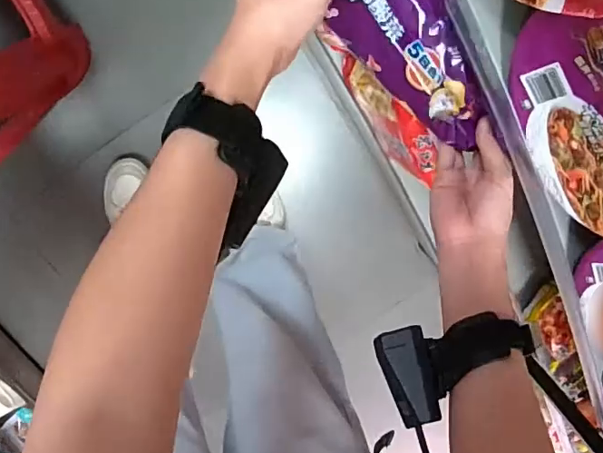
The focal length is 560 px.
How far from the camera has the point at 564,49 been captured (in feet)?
1.015

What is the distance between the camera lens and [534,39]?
12.79 inches

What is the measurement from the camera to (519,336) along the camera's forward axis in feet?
1.196

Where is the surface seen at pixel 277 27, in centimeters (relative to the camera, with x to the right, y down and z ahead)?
(-1.4, -11.3, 30.3)

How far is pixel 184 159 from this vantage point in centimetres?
26.5

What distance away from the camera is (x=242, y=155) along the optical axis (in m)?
0.305

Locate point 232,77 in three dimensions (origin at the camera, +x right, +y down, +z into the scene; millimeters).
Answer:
(-37, -79, 289)

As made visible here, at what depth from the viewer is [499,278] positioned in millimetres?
386

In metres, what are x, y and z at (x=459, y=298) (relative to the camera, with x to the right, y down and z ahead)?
(0.114, 0.052, 0.390)

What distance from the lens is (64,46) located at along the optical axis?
78.1cm

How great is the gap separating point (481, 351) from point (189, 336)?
0.702 ft

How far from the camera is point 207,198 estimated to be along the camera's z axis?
0.882ft

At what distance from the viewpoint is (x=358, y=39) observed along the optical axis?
0.393 m
